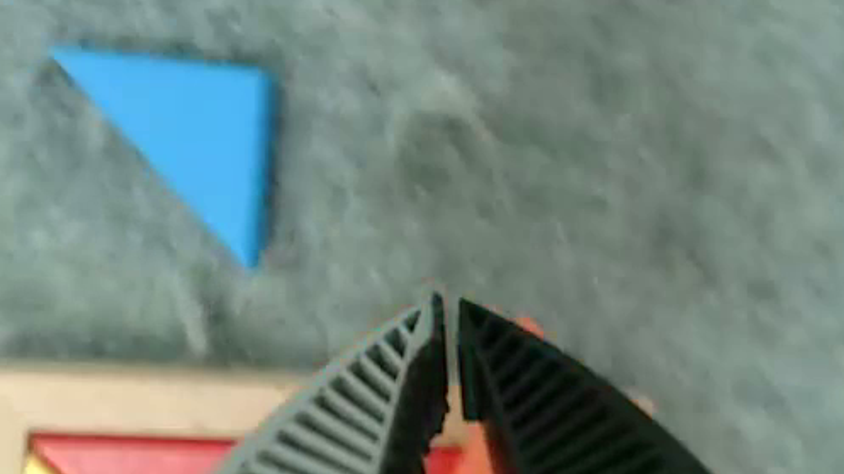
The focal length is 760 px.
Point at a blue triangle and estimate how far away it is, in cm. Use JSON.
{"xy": [192, 128], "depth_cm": 13.1}
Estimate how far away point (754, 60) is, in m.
0.165
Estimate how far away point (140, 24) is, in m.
0.136
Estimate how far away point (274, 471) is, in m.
0.089
